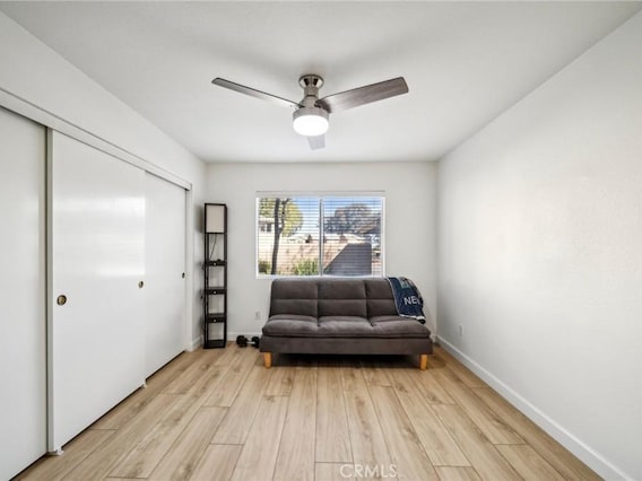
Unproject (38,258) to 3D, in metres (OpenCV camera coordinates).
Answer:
(-1.67, 0.10, 1.72)

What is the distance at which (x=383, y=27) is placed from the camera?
156 centimetres

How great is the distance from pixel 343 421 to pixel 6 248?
7.57 feet

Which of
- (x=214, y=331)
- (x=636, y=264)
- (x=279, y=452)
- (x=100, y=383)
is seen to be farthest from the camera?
(x=214, y=331)

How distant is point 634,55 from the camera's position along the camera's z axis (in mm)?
1512

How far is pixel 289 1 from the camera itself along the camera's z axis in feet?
4.59

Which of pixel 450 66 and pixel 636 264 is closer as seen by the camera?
pixel 636 264

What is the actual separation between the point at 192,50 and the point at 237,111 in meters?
0.76

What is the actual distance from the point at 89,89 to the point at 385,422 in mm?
3144

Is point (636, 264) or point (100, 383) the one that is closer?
point (636, 264)

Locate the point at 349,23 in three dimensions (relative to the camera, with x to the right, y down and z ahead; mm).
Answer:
(149, -1128, 1525)

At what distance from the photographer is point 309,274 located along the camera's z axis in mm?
4154

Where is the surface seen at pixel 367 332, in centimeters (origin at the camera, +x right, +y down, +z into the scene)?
(49, 97, 309)

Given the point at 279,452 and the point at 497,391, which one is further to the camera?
the point at 497,391

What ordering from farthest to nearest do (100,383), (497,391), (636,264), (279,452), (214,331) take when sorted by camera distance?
1. (214,331)
2. (497,391)
3. (100,383)
4. (279,452)
5. (636,264)

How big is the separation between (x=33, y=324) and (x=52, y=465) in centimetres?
83

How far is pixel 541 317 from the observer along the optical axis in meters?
2.10

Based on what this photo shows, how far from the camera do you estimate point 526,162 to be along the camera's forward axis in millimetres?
2291

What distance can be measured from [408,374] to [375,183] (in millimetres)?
2413

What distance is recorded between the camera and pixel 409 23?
153 centimetres

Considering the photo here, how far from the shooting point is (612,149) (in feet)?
5.31

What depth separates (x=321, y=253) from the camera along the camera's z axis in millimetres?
4149

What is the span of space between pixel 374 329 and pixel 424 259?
1446 mm
